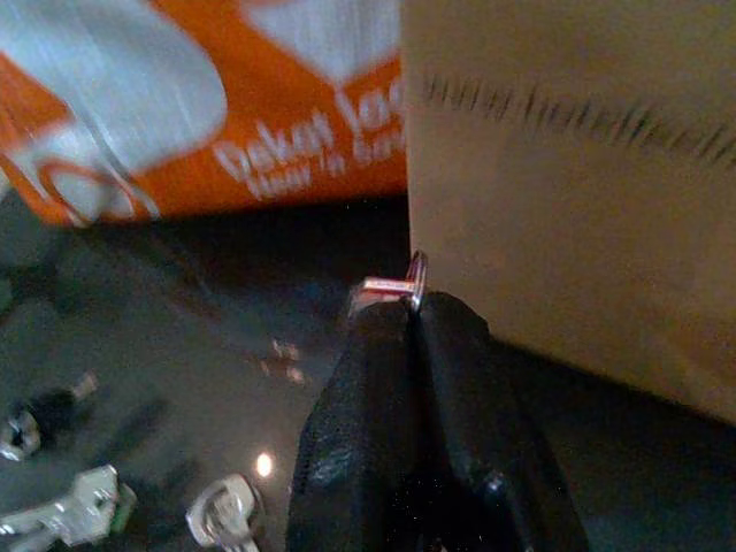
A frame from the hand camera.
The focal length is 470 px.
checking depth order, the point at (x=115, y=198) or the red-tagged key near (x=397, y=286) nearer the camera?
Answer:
The red-tagged key near (x=397, y=286).
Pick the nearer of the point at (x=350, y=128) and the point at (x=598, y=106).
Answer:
The point at (x=598, y=106).
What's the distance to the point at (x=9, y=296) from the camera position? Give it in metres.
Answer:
0.29 m.
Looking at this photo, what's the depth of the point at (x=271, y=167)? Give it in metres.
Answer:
0.22 m.
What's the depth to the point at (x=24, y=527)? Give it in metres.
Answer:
0.20 m.
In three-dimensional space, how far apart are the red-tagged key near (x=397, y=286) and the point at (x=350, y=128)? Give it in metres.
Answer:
0.11 m.
